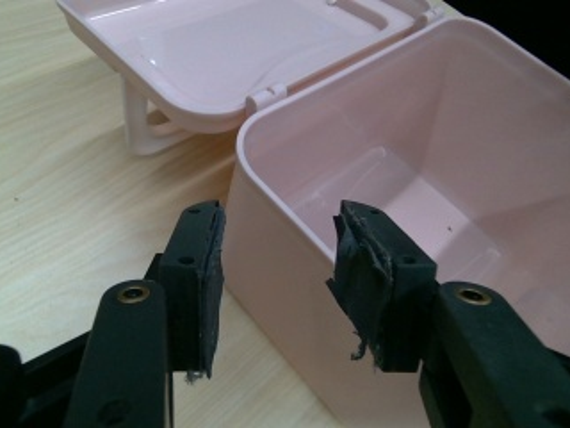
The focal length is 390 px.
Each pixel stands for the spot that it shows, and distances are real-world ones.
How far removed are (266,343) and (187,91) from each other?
6.41 inches

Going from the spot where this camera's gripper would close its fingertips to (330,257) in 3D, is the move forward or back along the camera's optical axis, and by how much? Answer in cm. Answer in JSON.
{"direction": "forward", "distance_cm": 3.1}

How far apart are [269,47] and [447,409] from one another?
0.799 ft

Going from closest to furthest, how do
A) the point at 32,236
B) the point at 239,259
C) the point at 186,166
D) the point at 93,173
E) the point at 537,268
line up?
1. the point at 239,259
2. the point at 32,236
3. the point at 93,173
4. the point at 186,166
5. the point at 537,268

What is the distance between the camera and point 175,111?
184mm

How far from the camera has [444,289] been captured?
2.97 inches

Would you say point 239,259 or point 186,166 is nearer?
point 239,259

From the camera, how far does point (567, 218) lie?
294mm

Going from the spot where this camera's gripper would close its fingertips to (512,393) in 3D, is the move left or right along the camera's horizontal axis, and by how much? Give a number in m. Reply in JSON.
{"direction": "right", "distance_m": 0.031}

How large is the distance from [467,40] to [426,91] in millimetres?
46

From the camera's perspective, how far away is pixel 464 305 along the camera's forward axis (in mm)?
71

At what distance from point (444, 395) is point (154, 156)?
0.902ft

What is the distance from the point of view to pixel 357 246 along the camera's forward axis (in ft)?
0.312

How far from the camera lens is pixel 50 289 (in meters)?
0.228

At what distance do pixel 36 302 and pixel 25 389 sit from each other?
20.1 centimetres

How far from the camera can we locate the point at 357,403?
203 mm

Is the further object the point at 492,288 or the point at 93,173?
the point at 492,288

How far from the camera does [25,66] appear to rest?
1.022 feet

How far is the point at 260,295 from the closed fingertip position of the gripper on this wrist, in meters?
0.114

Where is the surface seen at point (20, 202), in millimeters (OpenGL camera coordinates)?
(-184, 8, -251)

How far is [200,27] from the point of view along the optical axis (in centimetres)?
25.8

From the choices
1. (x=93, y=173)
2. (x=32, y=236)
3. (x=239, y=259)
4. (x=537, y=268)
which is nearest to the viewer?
(x=239, y=259)

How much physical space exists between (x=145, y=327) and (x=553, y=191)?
1.035 feet

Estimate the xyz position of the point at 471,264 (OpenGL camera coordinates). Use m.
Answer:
(0.149, -0.041, -0.326)

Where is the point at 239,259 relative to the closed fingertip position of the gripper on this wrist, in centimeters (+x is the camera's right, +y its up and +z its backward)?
(-2.4, -1.8, -10.2)

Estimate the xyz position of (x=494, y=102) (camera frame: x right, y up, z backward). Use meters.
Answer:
(0.146, 0.079, -0.286)
